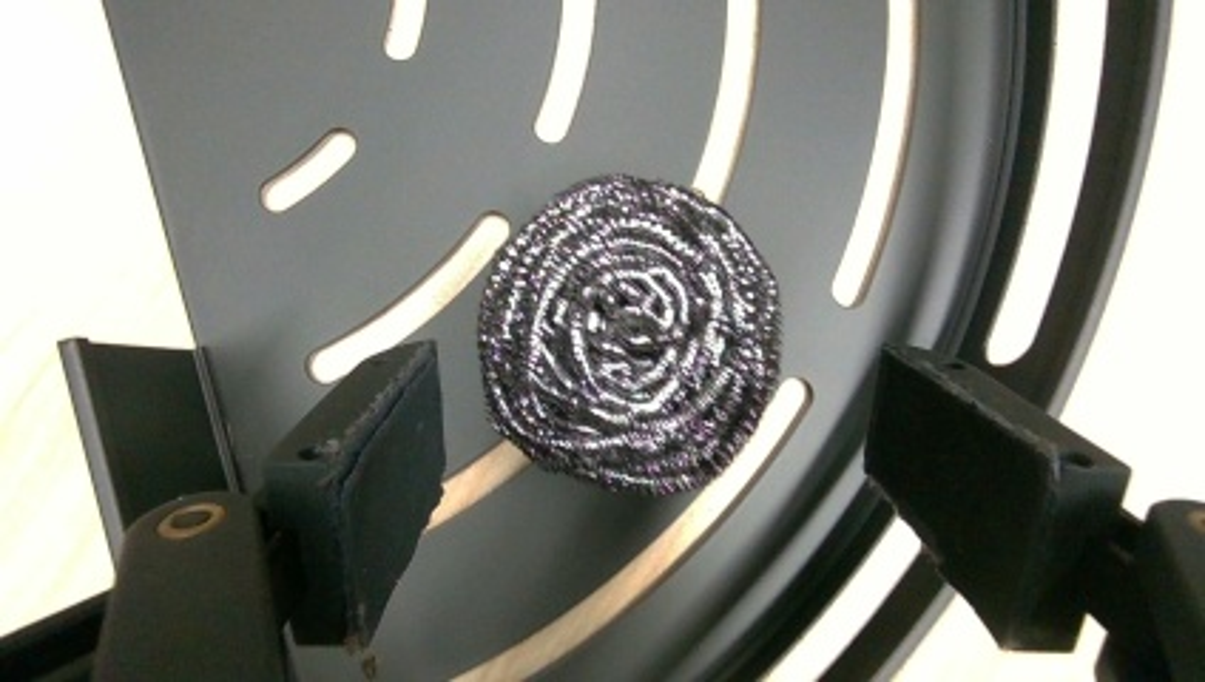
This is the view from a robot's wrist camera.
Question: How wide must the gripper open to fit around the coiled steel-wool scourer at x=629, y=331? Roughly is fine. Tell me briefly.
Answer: roughly 0.05 meters

